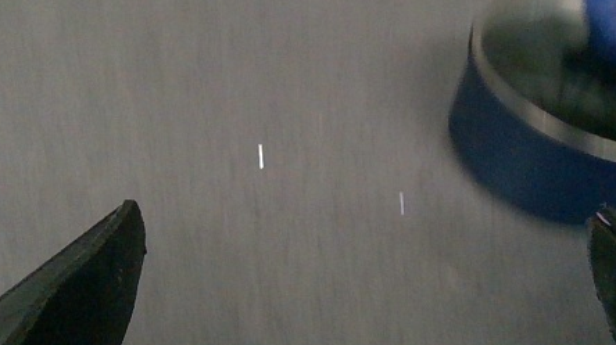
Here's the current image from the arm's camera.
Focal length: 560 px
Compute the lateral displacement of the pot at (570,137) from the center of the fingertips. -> 14.1cm right, approximately.
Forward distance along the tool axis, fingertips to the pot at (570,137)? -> Approx. 18.8cm.
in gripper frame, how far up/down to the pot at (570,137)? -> You'd move 10.4cm down.
